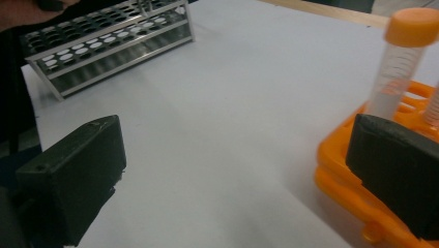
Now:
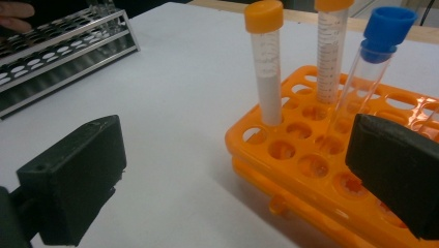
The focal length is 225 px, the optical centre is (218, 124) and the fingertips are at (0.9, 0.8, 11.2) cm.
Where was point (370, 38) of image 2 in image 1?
out of view
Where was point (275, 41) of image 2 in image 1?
[413, 56]
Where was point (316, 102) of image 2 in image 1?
[423, 124]
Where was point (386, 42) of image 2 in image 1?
out of view
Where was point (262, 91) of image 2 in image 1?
[377, 107]
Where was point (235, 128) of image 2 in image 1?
[329, 141]
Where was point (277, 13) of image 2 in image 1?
[435, 28]
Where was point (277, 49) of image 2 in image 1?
[413, 65]
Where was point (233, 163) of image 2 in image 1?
[316, 177]
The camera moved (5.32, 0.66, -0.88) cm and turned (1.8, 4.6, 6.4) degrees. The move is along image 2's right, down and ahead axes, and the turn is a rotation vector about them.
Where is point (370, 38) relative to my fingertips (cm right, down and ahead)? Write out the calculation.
Match in image 1: out of view, so can't triangulate
Depth ~ 9.6 cm
Right of the camera = (x - centre x) * depth / focal length = (370 - 218) * 9.6 / 225 = 6.5 cm
Down from the camera = (y - centre y) * depth / focal length = (38 - 124) * 9.6 / 225 = -3.7 cm
Offset = (right, down, depth) - fingertips = (6.5, -3.7, 9.6) - (0.9, 0.8, 11.2) = (5.6, -4.5, -1.6) cm
Between the fingers? no
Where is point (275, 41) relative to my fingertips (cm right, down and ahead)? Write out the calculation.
Match in image 1: (413, 56)
Lens distortion: small
Corrected for the turn = (413, 56) rotated by (-1.8, -4.6, -6.4) degrees = (374, 49)
Parallax in x = 374 - 275 = 99 px
Pixels from centre = 374 - 218 = 156 px
Depth = (focal length * move right - pixels from centre * move ahead) / parallax = (225 * 5.32 - 156 * (-0.88)) / 99 = (1197 - (-137.28)) / 99 = 1334.28 / 99 = 13.5 cm
Right of the camera = (x - centre x) * depth / focal length = (275 - 218) * 13.5 / 225 = 3.4 cm
Down from the camera = (y - centre y) * depth / focal length = (41 - 124) * 13.5 / 225 = -5.0 cm
Offset = (right, down, depth) - fingertips = (3.4, -5.0, 13.5) - (0.9, 0.8, 11.2) = (2.5, -5.8, 2.3) cm
Between the fingers? no
